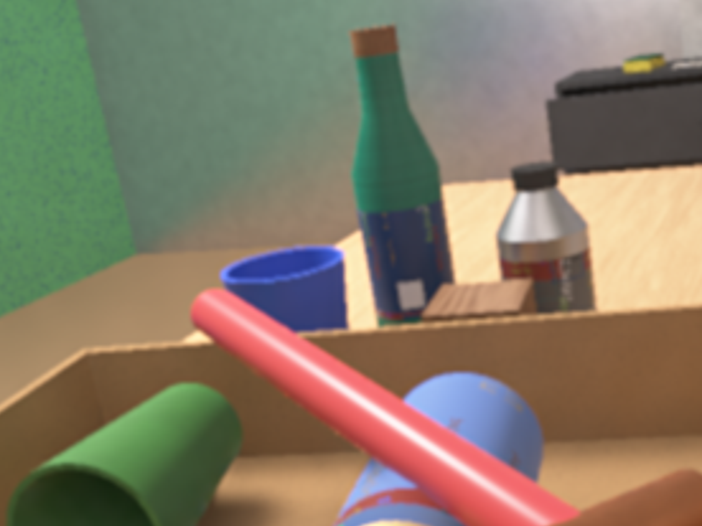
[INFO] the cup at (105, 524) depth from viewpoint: 49.1 cm
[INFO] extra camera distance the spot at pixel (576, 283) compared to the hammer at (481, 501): 28.3 cm
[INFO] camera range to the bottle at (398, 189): 63.7 cm
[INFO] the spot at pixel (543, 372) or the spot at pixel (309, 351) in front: the spot at pixel (309, 351)
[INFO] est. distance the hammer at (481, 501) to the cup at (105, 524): 24.0 cm
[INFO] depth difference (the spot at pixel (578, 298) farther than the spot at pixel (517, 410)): 17.3 cm
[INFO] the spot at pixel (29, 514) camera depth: 45.4 cm
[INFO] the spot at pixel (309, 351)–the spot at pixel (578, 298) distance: 23.6 cm
